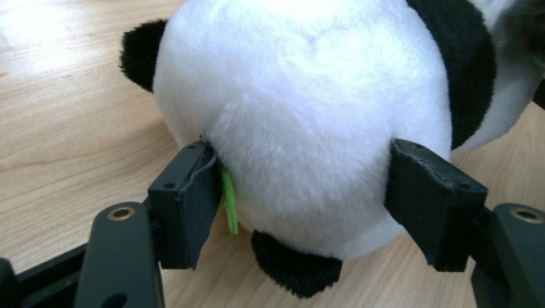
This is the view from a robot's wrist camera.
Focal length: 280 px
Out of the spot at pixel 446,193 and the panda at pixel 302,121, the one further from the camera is the panda at pixel 302,121.
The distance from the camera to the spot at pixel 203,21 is 10.8 cm.
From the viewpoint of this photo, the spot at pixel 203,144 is 9.5 cm away.
